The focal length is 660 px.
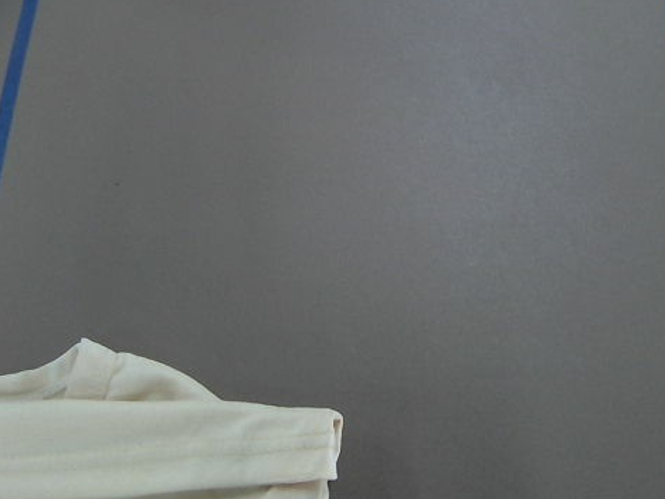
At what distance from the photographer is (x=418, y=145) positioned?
361 mm

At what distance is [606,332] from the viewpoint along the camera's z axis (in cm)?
31.7

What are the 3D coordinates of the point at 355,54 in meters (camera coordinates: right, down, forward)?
(0.013, -0.116, 0.386)

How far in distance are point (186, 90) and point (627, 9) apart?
0.266 m

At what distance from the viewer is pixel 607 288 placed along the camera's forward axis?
12.80 inches

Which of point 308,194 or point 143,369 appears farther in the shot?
point 308,194

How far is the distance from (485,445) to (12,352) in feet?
0.784

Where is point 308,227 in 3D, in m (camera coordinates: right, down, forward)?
(-0.013, -0.012, 0.347)

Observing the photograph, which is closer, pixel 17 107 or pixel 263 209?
pixel 263 209

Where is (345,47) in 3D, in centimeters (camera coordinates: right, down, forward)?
(0.8, -12.1, 38.9)

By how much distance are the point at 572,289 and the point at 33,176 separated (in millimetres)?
299

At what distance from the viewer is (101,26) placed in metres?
0.408

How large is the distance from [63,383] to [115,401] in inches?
1.17

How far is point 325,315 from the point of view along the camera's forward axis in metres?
0.329

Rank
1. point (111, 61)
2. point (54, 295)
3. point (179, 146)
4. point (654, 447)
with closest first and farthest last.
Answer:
1. point (654, 447)
2. point (54, 295)
3. point (179, 146)
4. point (111, 61)

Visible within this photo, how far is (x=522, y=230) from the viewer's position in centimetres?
33.9

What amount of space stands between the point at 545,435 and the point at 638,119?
180mm

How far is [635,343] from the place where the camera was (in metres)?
0.314

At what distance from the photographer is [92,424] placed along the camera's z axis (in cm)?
31.6

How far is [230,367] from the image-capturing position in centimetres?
32.3

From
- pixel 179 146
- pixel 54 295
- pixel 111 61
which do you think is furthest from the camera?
pixel 111 61

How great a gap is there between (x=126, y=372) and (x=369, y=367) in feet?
0.390

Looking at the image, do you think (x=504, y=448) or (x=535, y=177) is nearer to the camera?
(x=504, y=448)
